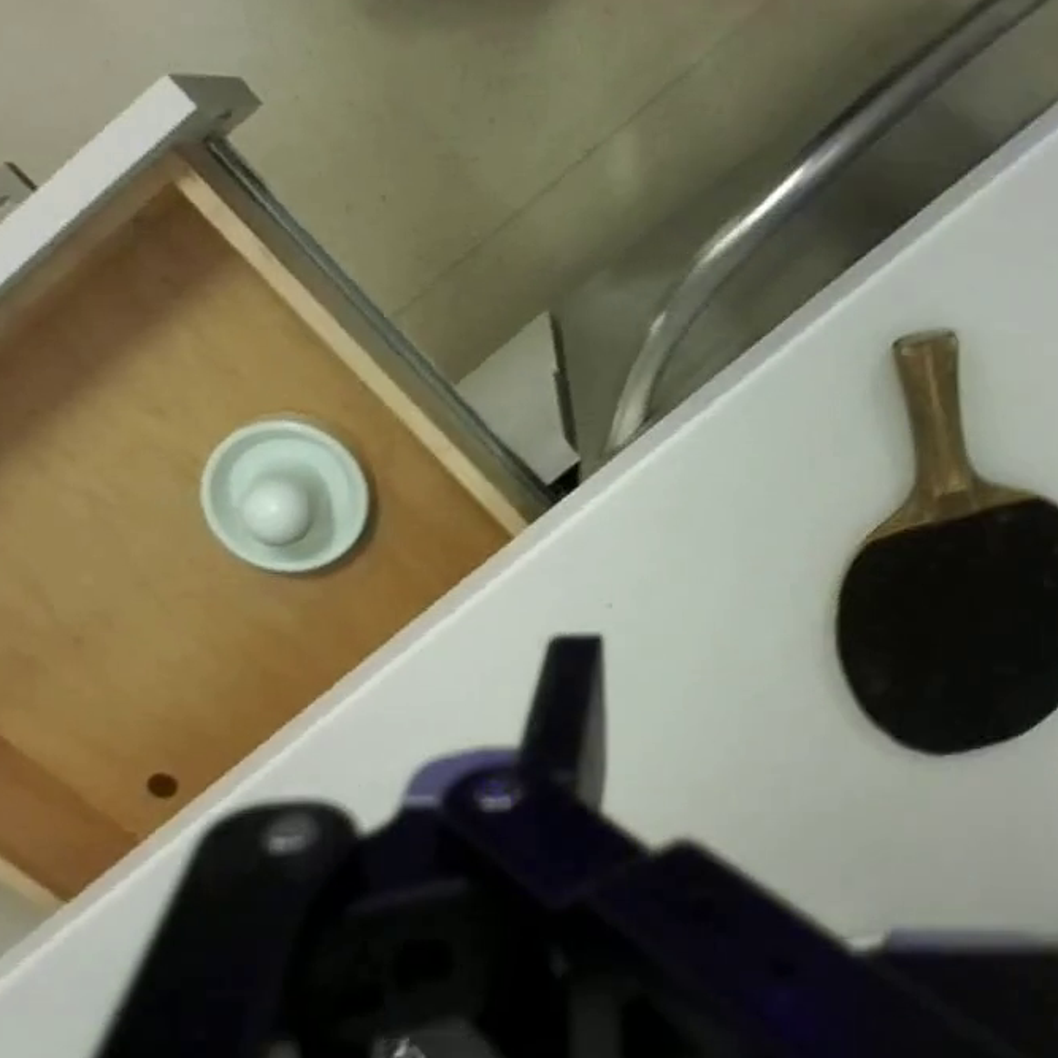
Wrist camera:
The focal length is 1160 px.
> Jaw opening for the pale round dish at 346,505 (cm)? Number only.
10.3
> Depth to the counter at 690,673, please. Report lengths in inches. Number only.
26.2
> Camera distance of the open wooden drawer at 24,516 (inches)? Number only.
28.3
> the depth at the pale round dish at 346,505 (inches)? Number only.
29.4
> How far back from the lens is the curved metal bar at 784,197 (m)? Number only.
0.685
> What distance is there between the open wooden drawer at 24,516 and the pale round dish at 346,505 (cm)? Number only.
19.2
